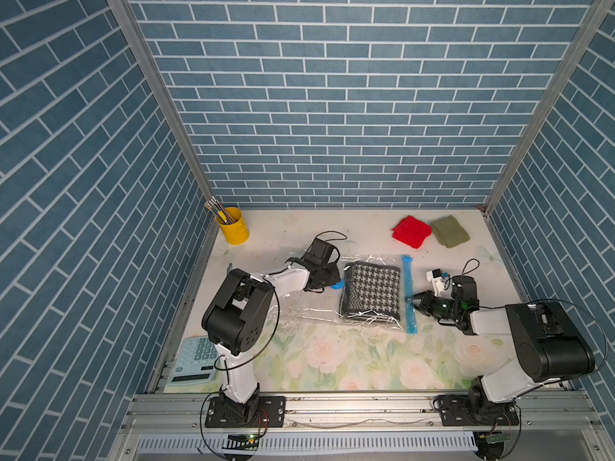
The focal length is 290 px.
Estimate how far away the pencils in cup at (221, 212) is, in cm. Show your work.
Opposite edges: (209, 200), (233, 224)
True size: about 11.6 cm
Apparent size = sqrt((233 - 209)^2 + (224 - 200)^2) = 34 px
Depth = focal length * true size / apparent size = 290 * 11.6 / 34 = 98.9 cm
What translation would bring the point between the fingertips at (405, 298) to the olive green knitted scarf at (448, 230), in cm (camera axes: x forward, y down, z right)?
17.0, -22.5, 20.4
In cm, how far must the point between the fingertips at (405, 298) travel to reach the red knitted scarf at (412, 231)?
28.5
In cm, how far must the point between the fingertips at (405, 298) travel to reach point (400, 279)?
7.3
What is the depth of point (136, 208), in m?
0.779
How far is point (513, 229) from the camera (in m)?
1.112
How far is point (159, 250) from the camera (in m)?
0.881
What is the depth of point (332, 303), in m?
0.953
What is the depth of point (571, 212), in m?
0.828
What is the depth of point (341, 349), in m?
0.856
